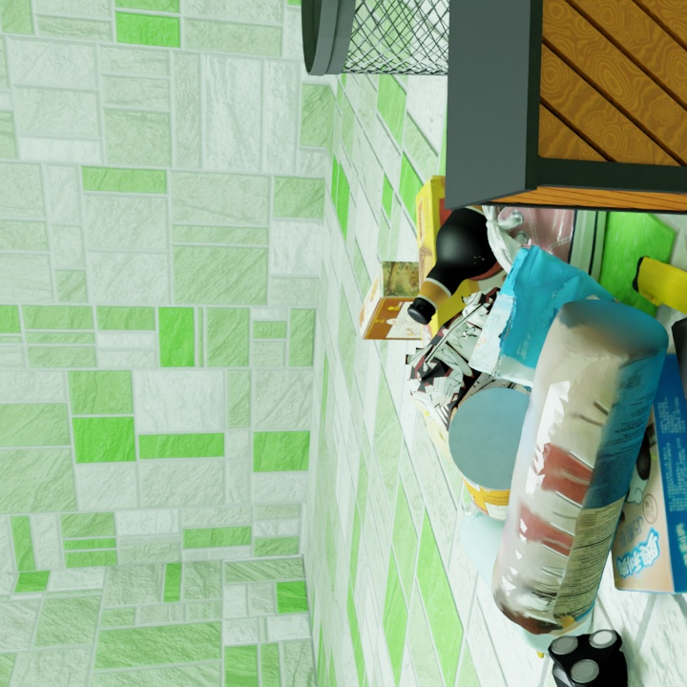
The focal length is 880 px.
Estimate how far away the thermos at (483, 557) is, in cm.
81.0
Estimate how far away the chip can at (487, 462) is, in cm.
72.9
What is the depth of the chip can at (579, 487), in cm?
57.4
